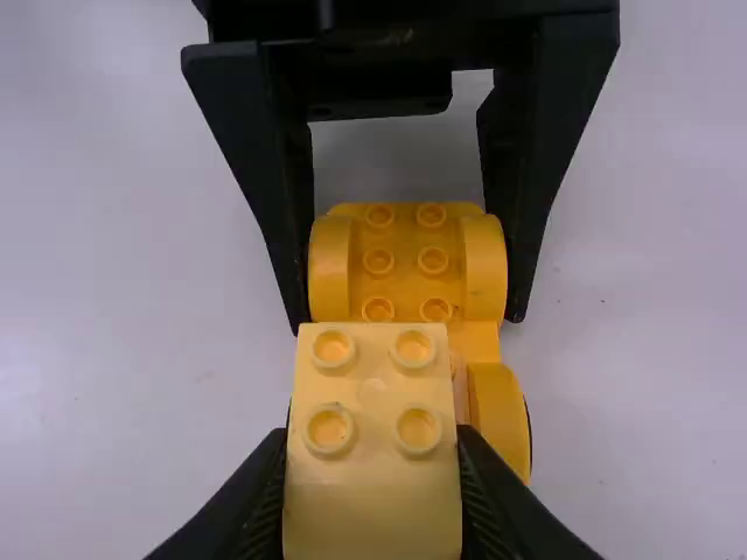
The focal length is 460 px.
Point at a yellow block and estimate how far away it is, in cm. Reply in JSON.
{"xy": [371, 471], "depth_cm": 8.1}
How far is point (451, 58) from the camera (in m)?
0.12
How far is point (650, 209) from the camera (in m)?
0.17
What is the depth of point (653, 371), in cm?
14.0
